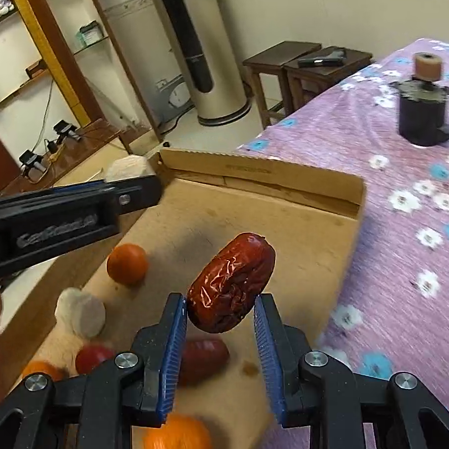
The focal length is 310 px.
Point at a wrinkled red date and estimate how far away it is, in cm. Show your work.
Location: (231, 281)
Edges: (197, 327), (266, 240)
Span in pixels = sqrt((266 - 197)**2 + (327 - 240)**2) = 111 px
Real span ~ 4.5 cm
Distance from the camera = focal length * real span / span in pixels = 310 * 4.5 / 111 = 12.6 cm
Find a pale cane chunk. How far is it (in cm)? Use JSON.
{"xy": [82, 311], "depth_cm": 19.7}
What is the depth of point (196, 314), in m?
0.117
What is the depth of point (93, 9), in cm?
135.5
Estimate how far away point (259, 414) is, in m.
0.148
